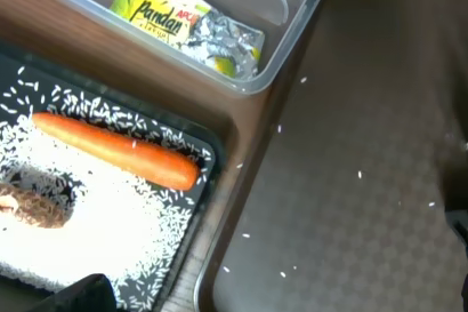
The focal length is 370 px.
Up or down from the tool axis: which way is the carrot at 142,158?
For pointing at the carrot at 142,158, the required vertical shift in the gripper's frame is down.
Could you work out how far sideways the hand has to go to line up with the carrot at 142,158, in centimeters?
I need to move sideways to line up with the carrot at 142,158, and the move is 11.9cm left.
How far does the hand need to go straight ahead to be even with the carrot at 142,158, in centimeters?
For the fingertips to be even with the carrot at 142,158, the arm must advance 19.7cm.
